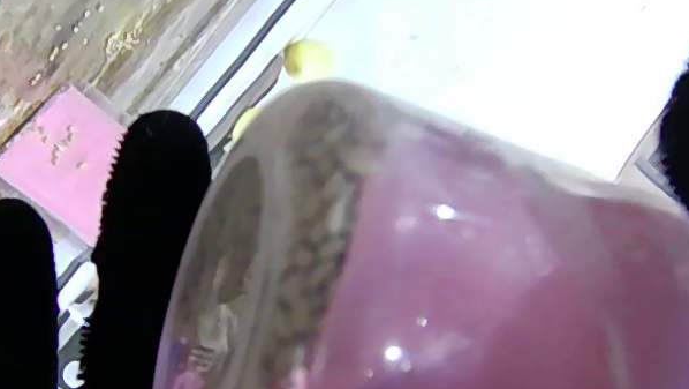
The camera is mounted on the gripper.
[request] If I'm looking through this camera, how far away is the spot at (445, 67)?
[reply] That's 56.4 cm.
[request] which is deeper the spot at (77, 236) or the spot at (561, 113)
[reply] It's the spot at (561, 113).
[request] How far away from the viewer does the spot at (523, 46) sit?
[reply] Roughly 58.0 cm.
